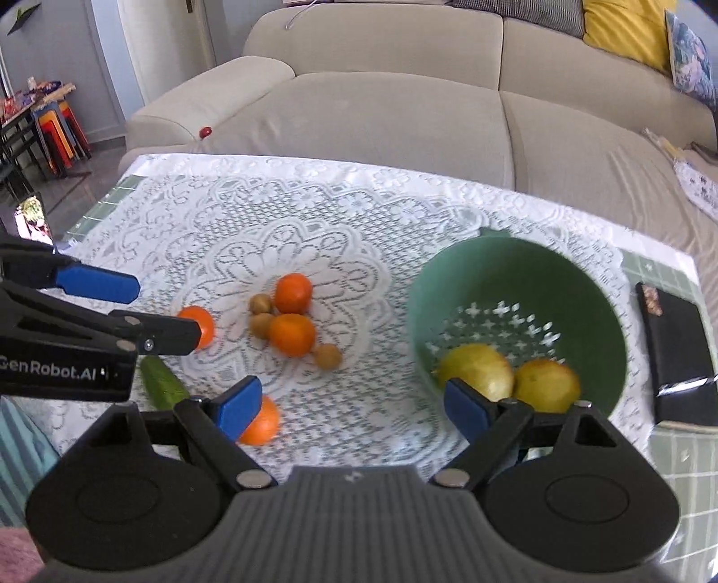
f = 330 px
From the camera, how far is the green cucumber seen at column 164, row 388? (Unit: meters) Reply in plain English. Looking through the camera, the green cucumber seen at column 164, row 388 is about 0.262 meters away.
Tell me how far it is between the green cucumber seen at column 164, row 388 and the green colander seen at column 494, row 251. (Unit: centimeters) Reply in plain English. The real-world distance between the green cucumber seen at column 164, row 388 and the green colander seen at column 494, row 251 is approximately 33.0 centimeters.
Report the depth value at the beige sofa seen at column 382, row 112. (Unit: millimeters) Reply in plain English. The beige sofa seen at column 382, row 112 is at a depth of 671 millimeters.
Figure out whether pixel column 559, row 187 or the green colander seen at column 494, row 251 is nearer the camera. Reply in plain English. For the green colander seen at column 494, row 251 versus pixel column 559, row 187, closer to the camera is the green colander seen at column 494, row 251.
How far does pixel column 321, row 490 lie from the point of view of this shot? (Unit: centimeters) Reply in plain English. Looking through the camera, pixel column 321, row 490 is about 5.0 centimeters away.
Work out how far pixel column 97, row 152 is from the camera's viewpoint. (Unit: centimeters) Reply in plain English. Pixel column 97, row 152 is at a depth of 191.1 centimeters.
